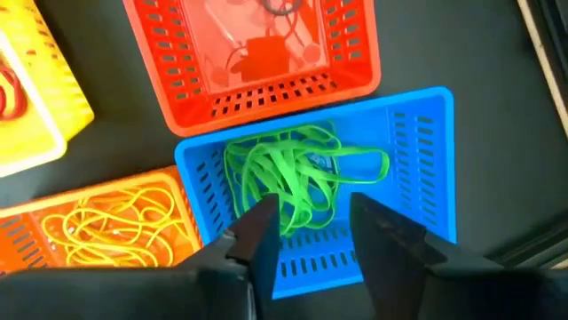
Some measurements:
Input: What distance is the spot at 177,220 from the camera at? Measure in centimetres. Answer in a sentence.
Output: The camera sees the spot at 177,220 at a depth of 22.0 centimetres.
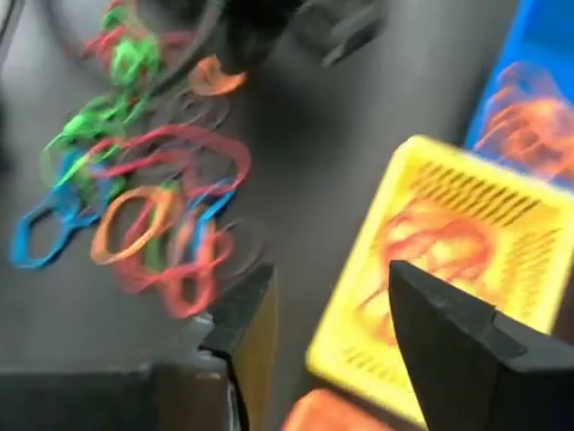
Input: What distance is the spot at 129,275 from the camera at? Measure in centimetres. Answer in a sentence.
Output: The camera sees the spot at 129,275 at a depth of 30.5 centimetres.
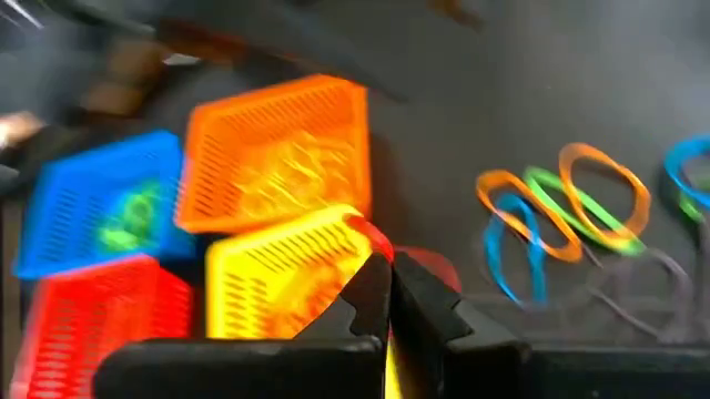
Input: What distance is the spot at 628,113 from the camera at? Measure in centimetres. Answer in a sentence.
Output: The camera sees the spot at 628,113 at a depth of 26.1 centimetres.
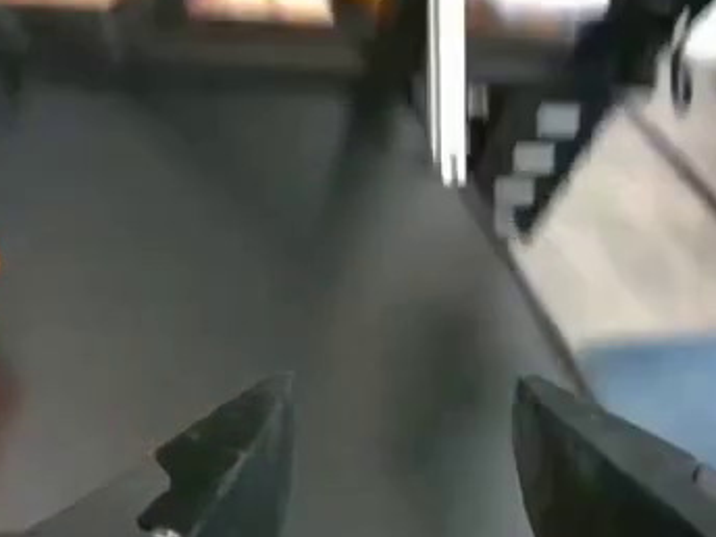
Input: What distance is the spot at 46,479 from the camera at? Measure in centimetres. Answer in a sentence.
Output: The camera sees the spot at 46,479 at a depth of 26.8 centimetres.
